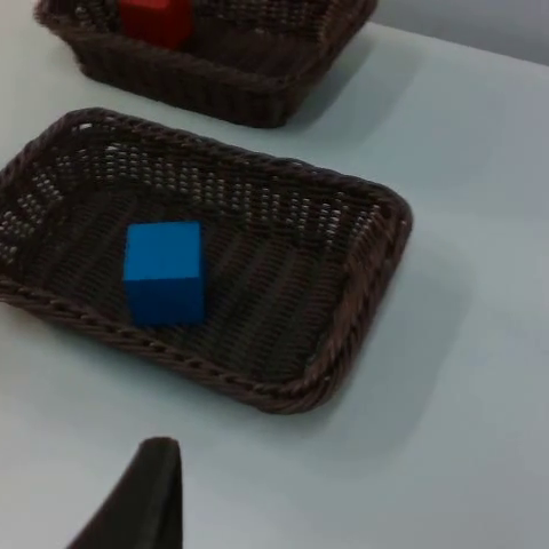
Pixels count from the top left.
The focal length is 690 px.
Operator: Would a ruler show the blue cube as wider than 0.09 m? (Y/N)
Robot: N.
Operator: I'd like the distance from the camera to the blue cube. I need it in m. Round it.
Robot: 0.44 m.
